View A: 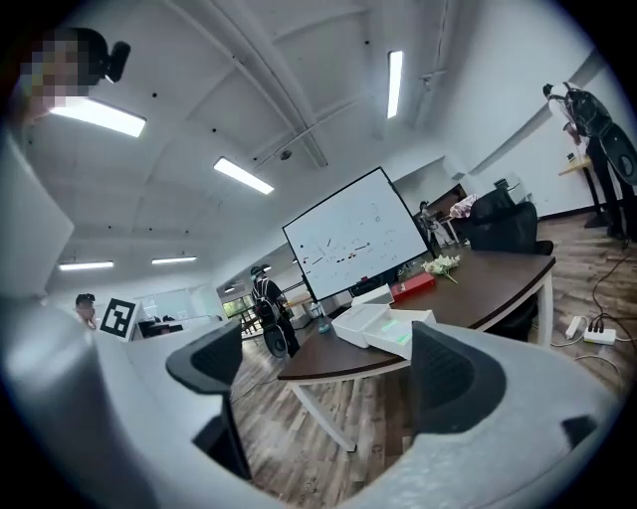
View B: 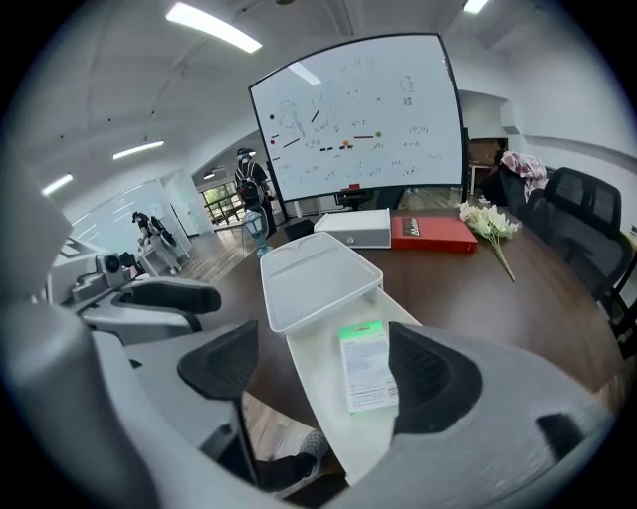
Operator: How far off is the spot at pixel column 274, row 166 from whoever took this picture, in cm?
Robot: approx. 95.9 centimeters
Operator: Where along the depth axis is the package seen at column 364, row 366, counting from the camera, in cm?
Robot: approx. 16.5 centimeters
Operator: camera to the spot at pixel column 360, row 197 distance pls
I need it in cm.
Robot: approx. 160.4 centimeters
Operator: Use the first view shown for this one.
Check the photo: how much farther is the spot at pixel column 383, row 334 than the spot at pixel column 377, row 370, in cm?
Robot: approx. 11.4 centimeters
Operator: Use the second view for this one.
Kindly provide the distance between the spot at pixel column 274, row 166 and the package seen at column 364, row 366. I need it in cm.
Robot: approx. 115.3 centimeters
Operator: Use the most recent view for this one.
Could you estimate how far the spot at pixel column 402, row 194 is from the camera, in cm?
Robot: approx. 91.0 centimeters
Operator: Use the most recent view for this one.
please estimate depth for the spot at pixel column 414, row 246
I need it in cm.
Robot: approx. 39.5 centimeters
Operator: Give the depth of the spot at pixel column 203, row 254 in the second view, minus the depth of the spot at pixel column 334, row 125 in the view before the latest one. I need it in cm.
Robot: 62.7 centimeters
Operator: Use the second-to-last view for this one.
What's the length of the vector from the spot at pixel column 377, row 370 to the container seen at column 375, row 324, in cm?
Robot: approx. 18.7 centimeters
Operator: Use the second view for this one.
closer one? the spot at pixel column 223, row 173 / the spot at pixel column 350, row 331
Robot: the spot at pixel column 350, row 331
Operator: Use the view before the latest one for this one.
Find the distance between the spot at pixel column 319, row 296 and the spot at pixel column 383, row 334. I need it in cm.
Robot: approx. 104.7 centimeters
